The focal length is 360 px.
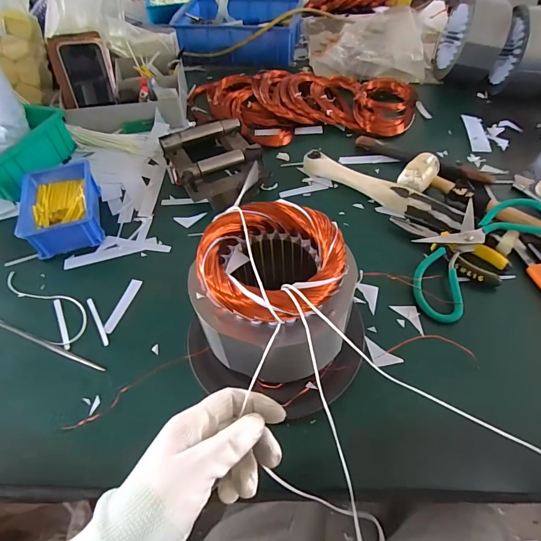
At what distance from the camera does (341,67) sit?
0.796 meters

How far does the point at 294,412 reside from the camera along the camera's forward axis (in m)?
0.367

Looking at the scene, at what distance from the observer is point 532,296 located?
0.442 metres

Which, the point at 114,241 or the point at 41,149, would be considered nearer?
the point at 114,241

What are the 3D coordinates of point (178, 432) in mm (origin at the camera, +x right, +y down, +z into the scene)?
(-66, 116, 262)

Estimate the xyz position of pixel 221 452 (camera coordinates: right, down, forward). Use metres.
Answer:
(-0.034, 0.125, 0.250)

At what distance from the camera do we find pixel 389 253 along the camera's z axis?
0.496 m

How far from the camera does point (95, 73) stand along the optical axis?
800 millimetres

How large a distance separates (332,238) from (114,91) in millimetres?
591

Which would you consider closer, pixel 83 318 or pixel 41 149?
pixel 83 318

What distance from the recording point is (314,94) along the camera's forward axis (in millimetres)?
739

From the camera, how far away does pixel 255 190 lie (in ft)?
1.930

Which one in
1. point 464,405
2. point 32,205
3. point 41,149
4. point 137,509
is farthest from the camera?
point 41,149

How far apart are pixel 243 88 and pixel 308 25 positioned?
1.405 ft

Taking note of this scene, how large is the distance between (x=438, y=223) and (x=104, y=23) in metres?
0.708

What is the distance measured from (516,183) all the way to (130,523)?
2.177 ft

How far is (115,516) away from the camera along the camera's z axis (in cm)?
22.9

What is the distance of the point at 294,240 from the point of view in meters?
0.361

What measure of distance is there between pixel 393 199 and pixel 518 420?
12.49 inches

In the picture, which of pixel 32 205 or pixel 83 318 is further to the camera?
pixel 32 205

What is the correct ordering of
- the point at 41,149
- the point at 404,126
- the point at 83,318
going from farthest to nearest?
the point at 404,126 > the point at 41,149 > the point at 83,318

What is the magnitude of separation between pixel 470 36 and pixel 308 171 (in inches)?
17.94

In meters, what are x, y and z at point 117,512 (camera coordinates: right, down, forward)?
(-0.096, 0.152, 0.230)
